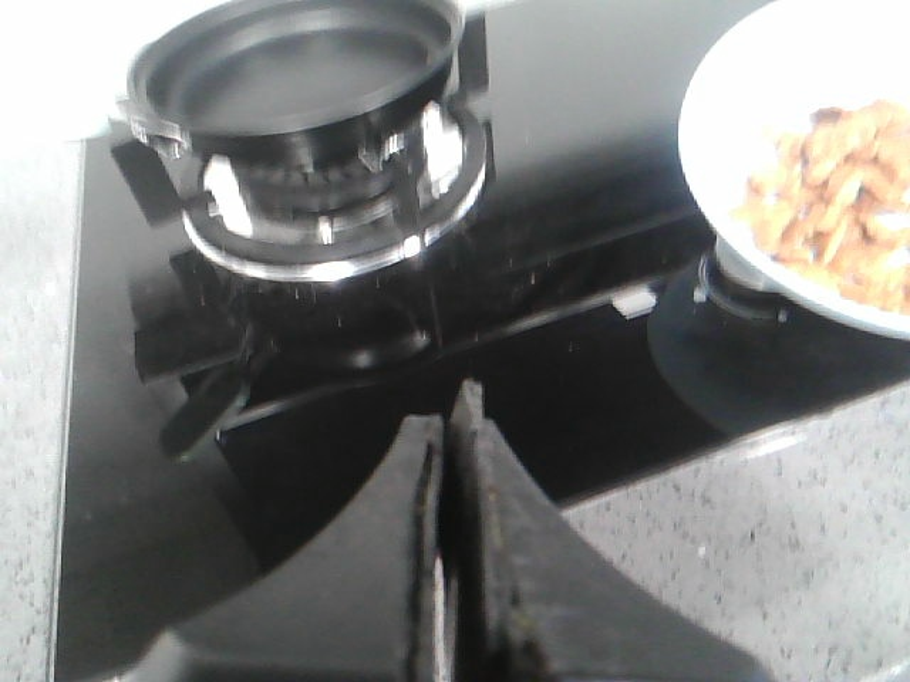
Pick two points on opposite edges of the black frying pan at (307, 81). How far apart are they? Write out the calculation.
True span ≈ 15.1 cm
Edge pixels: (128, 83), (445, 83)
Apparent span = 445 - 128 = 317 px
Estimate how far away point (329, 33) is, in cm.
40.8
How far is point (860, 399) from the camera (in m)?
0.278
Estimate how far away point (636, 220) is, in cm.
36.3
